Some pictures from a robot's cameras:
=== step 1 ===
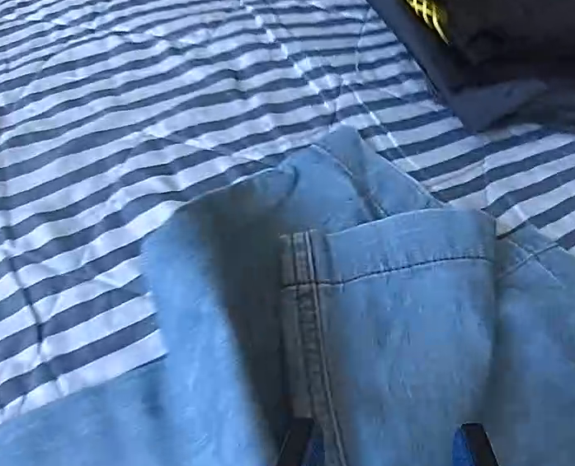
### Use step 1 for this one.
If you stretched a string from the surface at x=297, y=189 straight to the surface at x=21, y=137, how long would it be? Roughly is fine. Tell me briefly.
Looks like 8 inches.

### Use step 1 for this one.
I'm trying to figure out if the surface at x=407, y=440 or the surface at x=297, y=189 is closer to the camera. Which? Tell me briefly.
That's the surface at x=407, y=440.

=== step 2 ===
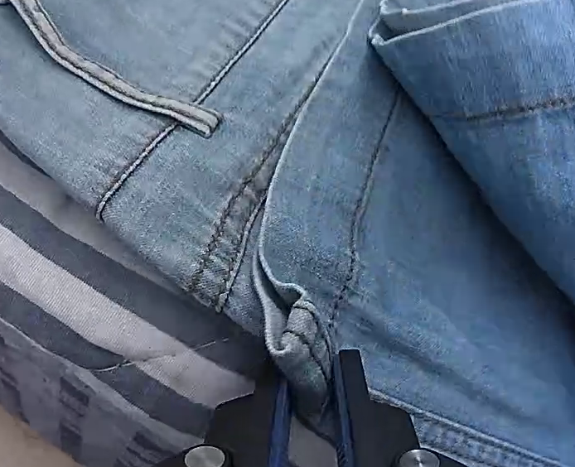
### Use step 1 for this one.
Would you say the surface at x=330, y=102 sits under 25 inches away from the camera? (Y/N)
Y

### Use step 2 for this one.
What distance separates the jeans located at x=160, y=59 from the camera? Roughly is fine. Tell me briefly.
It's 6 inches away.

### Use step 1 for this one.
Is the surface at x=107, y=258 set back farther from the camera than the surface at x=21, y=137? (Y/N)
N

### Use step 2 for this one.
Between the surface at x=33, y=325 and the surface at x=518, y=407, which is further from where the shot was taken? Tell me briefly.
I'd go with the surface at x=518, y=407.

